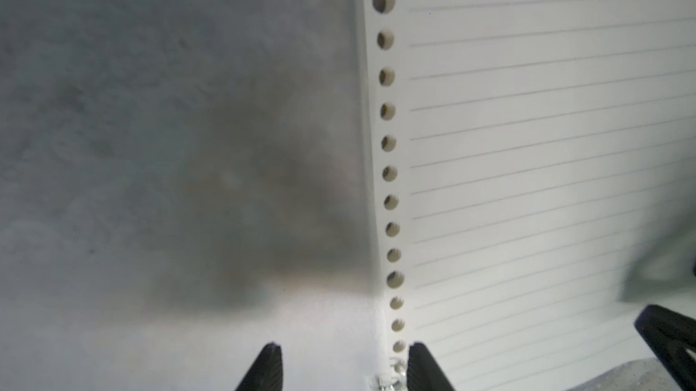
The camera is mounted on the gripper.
claw alignment to the cream notebook: right: 80 mm and up: 83 mm
end effector to the cream notebook axial: 59 mm
